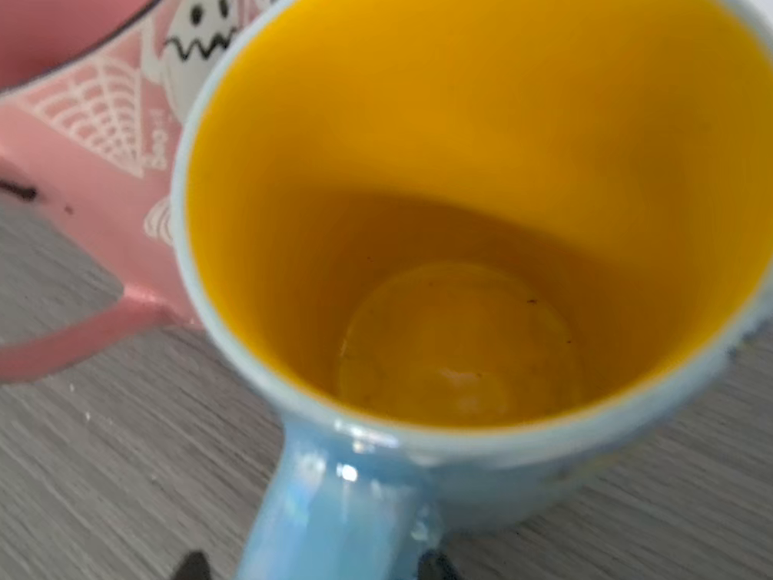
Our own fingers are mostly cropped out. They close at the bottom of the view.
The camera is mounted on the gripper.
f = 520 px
To grasp the pink ghost-patterned ceramic mug at (x=3, y=4), the jaws have to slide left.
In the tool frame, the up-or-down offset from the tool line to the pink ghost-patterned ceramic mug at (x=3, y=4) is 8.8 cm up.
The approach-axis offset between the TCP and the pink ghost-patterned ceramic mug at (x=3, y=4) is 8.3 cm.
